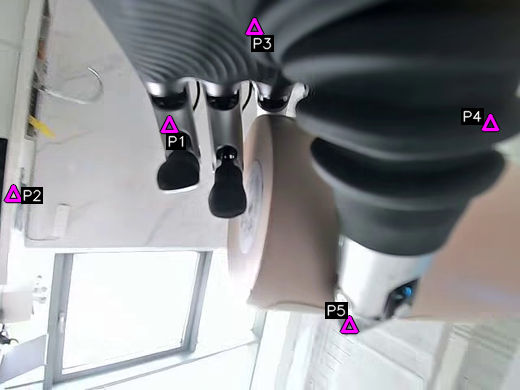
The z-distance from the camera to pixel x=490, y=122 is 0.05m.
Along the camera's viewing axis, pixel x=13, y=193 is 1.15m out.
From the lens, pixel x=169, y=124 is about 0.12m away.
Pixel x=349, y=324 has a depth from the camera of 0.10m.
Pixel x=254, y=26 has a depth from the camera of 0.06m.
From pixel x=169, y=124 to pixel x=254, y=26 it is 0.08m.
